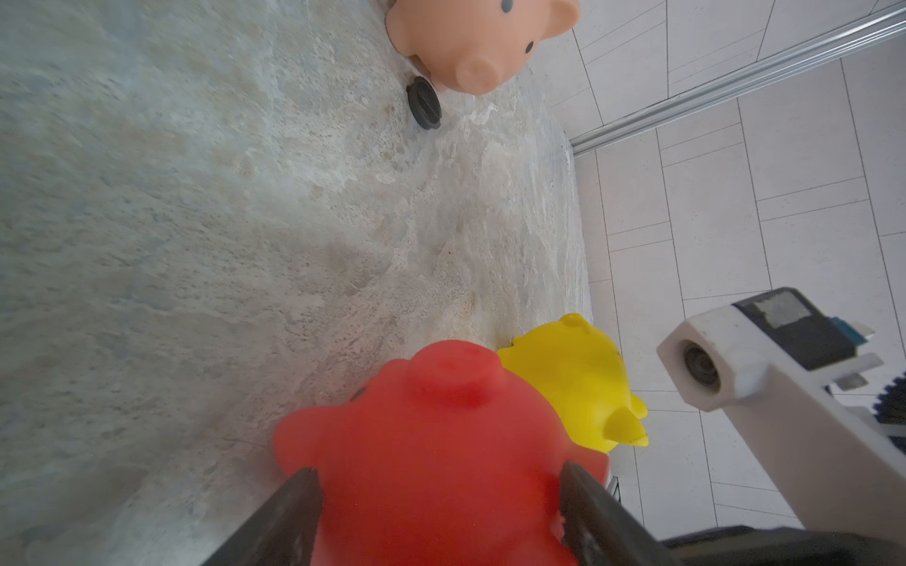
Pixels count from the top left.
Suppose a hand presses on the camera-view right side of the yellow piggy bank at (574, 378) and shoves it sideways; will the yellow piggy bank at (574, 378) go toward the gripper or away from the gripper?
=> Toward the gripper.
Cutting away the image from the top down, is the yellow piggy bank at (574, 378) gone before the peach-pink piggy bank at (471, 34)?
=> No.
